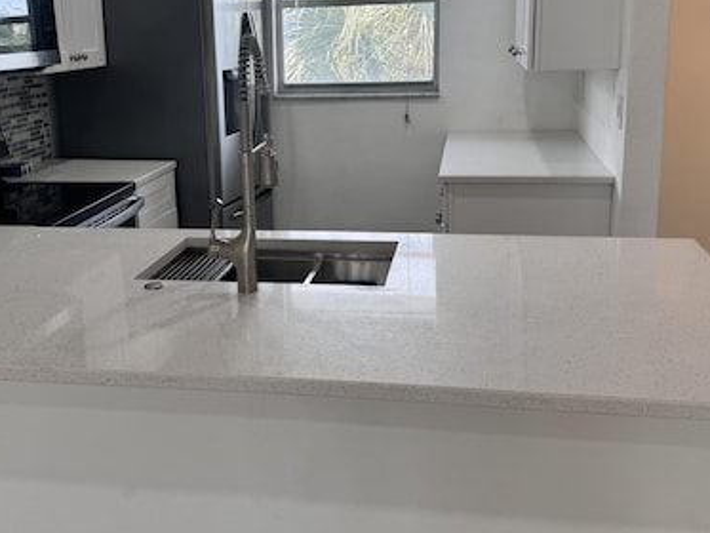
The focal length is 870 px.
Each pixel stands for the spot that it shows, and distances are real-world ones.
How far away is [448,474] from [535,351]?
1.11ft

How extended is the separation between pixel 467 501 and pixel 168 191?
246 cm

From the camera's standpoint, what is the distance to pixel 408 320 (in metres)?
1.80

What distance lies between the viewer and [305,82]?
476 cm

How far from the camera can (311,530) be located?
1.88 meters

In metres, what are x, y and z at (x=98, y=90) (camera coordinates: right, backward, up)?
(-1.19, -3.92, 0.81)

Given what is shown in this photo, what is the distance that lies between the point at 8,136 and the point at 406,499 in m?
2.63

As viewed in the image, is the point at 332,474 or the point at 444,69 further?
the point at 444,69

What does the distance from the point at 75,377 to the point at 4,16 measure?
181 cm

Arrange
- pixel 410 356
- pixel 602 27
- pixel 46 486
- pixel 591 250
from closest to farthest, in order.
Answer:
pixel 410 356, pixel 46 486, pixel 591 250, pixel 602 27

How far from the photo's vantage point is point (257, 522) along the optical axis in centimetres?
189

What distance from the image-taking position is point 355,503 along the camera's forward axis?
72.9 inches

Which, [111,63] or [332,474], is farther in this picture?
[111,63]

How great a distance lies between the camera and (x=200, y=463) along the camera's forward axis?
1.87 metres

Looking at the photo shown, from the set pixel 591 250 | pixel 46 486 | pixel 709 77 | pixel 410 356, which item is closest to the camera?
pixel 410 356

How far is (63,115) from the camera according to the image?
4.01 m

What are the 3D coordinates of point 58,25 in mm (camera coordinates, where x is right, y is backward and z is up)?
(-1183, -3340, 959)

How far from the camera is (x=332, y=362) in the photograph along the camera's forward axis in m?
1.60

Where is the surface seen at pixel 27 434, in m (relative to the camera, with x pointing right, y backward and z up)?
(-0.73, -1.91, -0.37)

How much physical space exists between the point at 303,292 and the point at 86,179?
74.6 inches

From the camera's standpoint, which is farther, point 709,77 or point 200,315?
point 709,77

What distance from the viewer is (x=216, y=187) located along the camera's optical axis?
3.95 meters

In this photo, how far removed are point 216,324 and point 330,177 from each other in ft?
10.2
